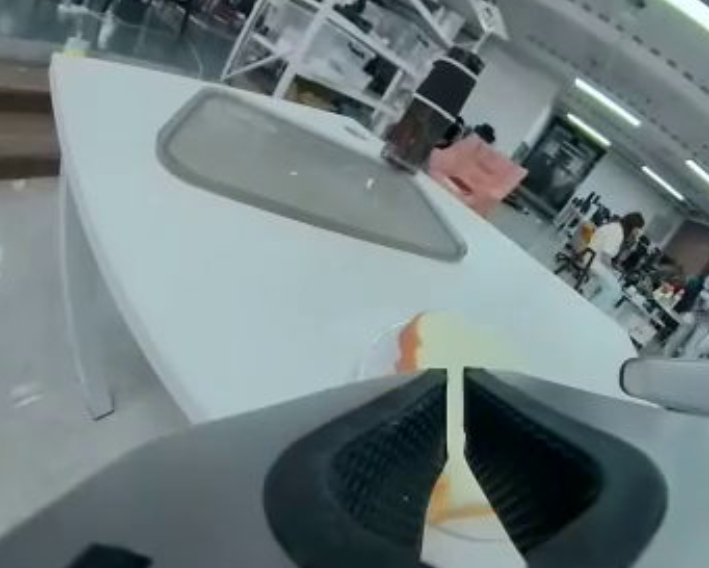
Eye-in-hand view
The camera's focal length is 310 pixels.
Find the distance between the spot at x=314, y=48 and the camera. 1.60 m.
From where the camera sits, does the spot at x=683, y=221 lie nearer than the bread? Nope.
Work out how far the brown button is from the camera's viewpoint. Not in view.
